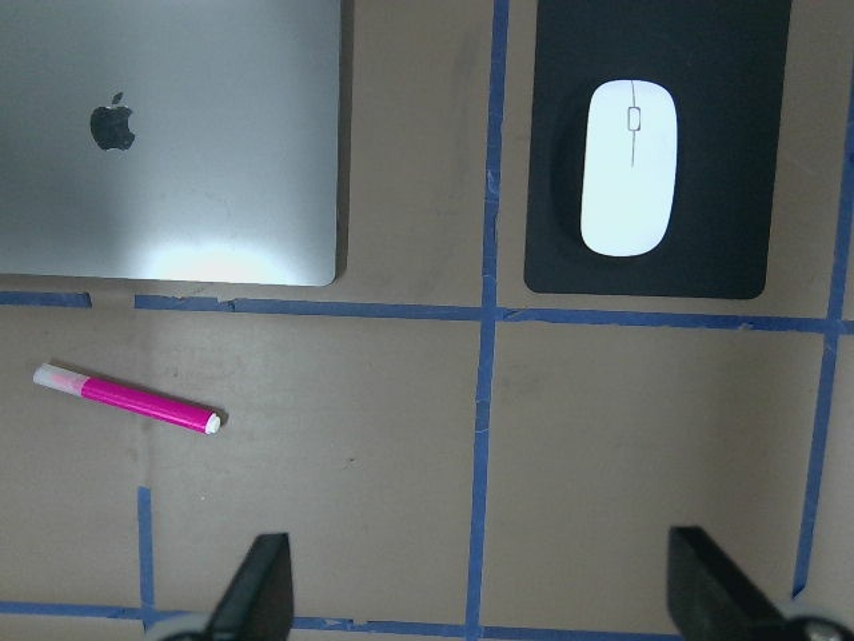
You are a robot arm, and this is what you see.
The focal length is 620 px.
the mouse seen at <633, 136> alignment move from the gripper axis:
11.7 cm right, then 15.3 cm up.
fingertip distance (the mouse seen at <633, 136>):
31.5 cm.
